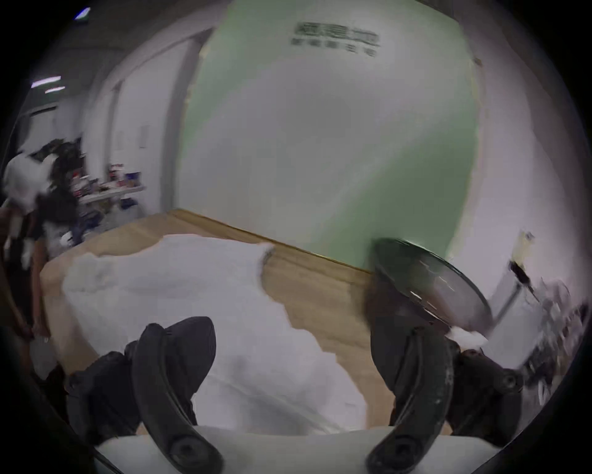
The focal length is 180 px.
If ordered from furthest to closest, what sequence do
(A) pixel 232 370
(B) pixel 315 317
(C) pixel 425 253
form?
(C) pixel 425 253, (B) pixel 315 317, (A) pixel 232 370

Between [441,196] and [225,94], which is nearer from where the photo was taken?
[441,196]

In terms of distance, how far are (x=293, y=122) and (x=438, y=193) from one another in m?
0.524

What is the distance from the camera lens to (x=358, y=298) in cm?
45.1

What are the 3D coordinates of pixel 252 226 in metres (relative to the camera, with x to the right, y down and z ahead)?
(-0.164, -0.042, 0.637)

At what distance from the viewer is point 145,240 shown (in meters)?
0.421

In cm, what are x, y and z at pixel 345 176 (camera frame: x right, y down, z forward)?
(15.1, -18.5, 50.4)

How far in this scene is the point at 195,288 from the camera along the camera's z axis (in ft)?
1.081

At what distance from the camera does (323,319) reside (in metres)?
0.359

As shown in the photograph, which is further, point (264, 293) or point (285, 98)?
point (285, 98)

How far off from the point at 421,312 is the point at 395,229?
35.1 cm

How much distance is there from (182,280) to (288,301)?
0.824 ft

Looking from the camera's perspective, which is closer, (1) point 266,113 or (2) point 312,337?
(2) point 312,337

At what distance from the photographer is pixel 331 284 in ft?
1.597

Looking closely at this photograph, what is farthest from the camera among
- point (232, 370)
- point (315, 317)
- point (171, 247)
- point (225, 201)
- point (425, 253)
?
point (225, 201)

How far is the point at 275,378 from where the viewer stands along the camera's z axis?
0.215m

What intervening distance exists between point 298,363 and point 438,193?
23.92 inches

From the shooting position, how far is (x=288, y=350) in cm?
26.9

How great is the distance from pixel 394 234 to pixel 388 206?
9.3 centimetres

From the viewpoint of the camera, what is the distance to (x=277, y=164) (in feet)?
1.780

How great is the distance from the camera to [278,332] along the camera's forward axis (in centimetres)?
29.5

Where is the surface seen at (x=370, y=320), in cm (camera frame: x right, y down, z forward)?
(18.3, 20.5, 37.8)

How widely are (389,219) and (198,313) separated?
56.8cm
